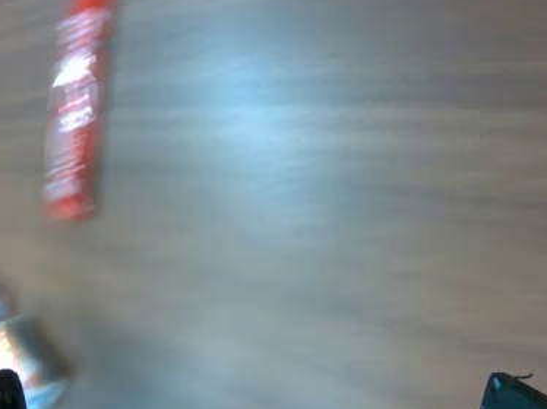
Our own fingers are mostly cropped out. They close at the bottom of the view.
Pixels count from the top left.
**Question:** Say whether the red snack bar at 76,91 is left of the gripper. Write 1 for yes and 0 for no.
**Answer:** 1

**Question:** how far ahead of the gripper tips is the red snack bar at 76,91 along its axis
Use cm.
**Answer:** 25.8 cm.

